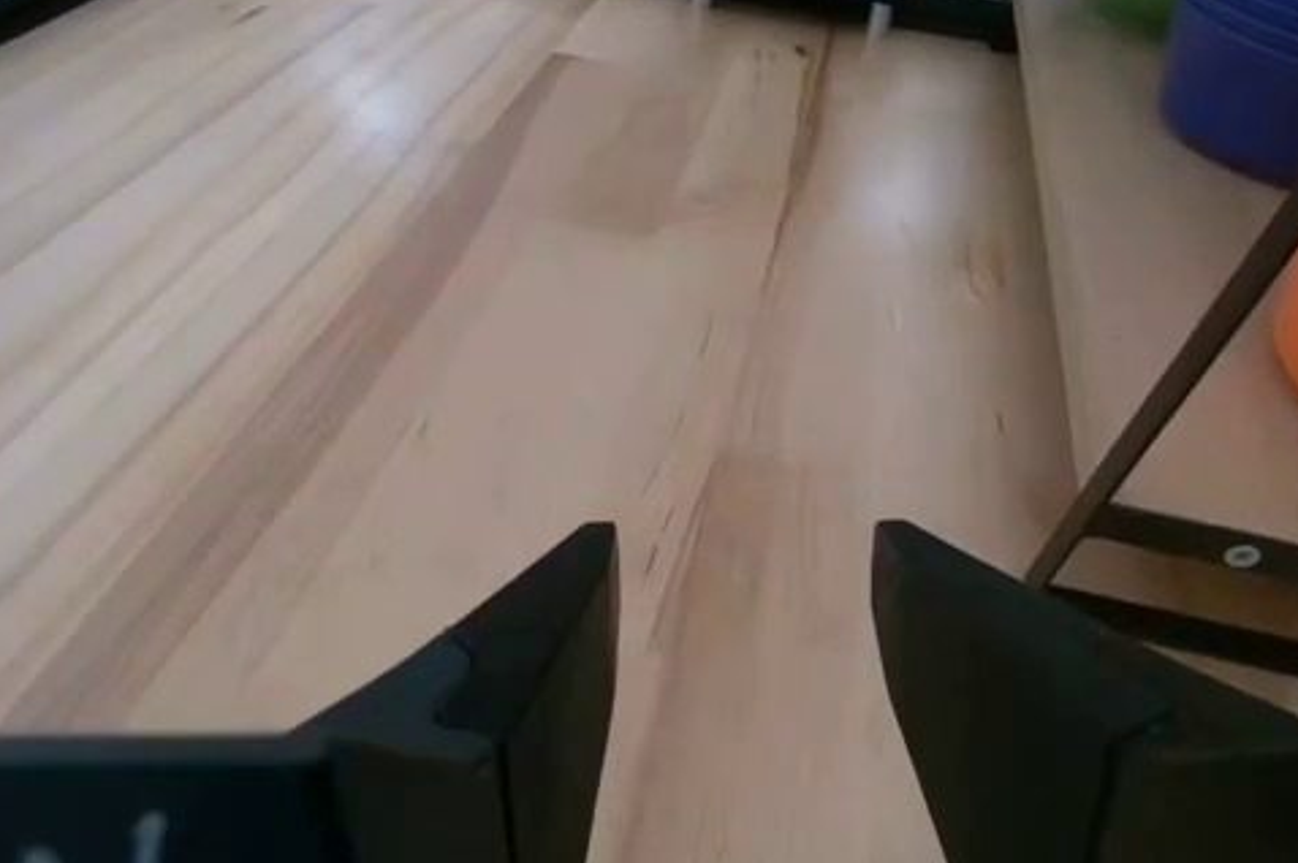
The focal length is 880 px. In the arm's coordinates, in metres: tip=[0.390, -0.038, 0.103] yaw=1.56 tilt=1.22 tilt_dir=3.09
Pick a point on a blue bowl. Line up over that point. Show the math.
Blue bowl: at (1253, 104)
Spot straight below the gripper: below the picture
Offset right in the picture ≈ 0.200 m
Offset up in the picture ≈ 0.242 m
Picture right, in the arm's axes = (cos(yaw), sin(yaw)) = (cos(1.56), sin(1.56)) = (0.011, 1.000)
Picture up, in the arm's axes = (-sin(yaw), cos(yaw)) = (-1.000, 0.011)
Move = offset right * picture right + offset up * picture up = 0.200 * (0.011, 1.000) + 0.242 * (-1.000, 0.011) = (-0.240, 0.203) m
Goal = tip + move = (0.390, -0.038) + (-0.240, 0.203) = (0.150, 0.165) m
Length of the move = sqrt((-0.240)^2 + 0.203^2) = 0.314 m
Lined up before the move (within 0.02 m)? 0.314 >= 0.02, so no
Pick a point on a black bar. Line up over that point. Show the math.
Black bar: at (1272, 652)
Spot straight below the gripper: below the picture
Offset right in the picture ≈ 0.161 m
Offset up in the picture ≈ 0.066 m
Picture right, in the arm's axes = (cos(yaw), sin(yaw)) = (cos(1.56), sin(1.56)) = (0.011, 1.000)
Picture up, in the arm's axes = (-sin(yaw), cos(yaw)) = (-1.000, 0.011)
Move = offset right * picture right + offset up * picture up = 0.161 * (0.011, 1.000) + 0.066 * (-1.000, 0.011) = (-0.064, 0.162) m
Goal = tip + move = (0.390, -0.038) + (-0.064, 0.162) = (0.326, 0.124) m
Length of the move = sqrt((-0.064)^2 + 0.162^2) = 0.174 m
Lined up before the move (within 0.02 m)? 0.174 >= 0.02, so no
